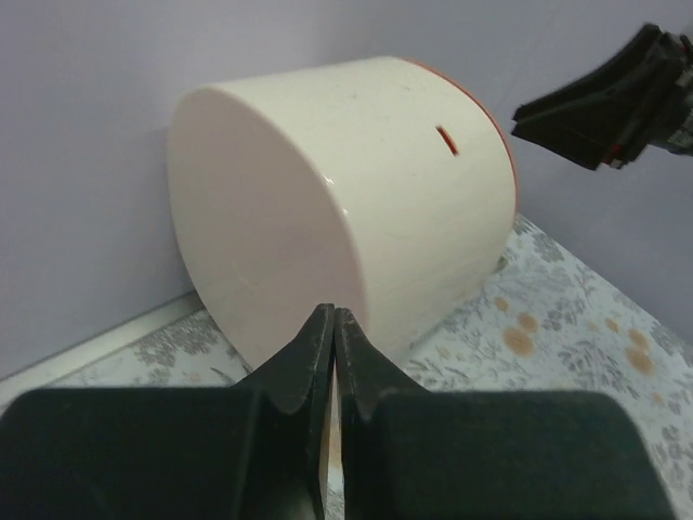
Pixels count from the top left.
Operator: Is it the point at x=669, y=50 or the point at x=522, y=93 that's closer to the camera?
Robot: the point at x=669, y=50
Operator: Quick one: depth of the point at x=135, y=36?
Robot: 23.4 cm
Operator: How far into the scene is the point at x=67, y=264, counting from the camera?
Robot: 31.6 cm
Operator: Who's farther from the camera here, the point at x=386, y=130 or the point at x=659, y=319?
Robot: the point at x=659, y=319
